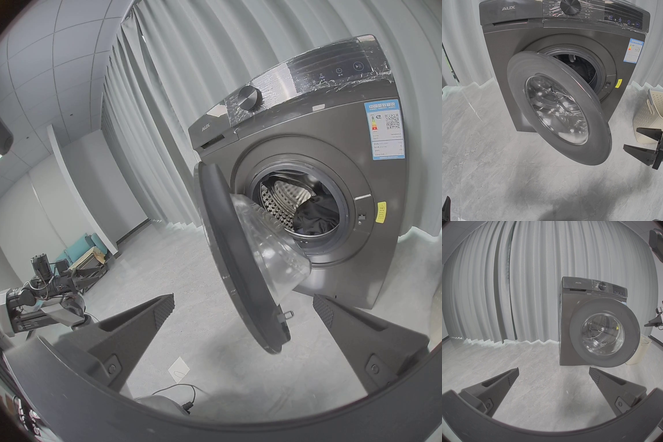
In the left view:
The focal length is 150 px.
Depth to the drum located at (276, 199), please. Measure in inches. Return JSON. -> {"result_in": 29.0}
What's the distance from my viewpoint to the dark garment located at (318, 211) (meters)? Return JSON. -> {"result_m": 0.450}
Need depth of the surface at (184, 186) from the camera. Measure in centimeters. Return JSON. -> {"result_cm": 153.1}
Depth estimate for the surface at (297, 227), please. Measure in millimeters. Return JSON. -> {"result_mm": 564}
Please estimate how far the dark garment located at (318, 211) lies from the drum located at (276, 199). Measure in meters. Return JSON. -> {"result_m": 0.302}
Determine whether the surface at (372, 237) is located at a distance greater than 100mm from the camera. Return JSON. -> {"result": true}
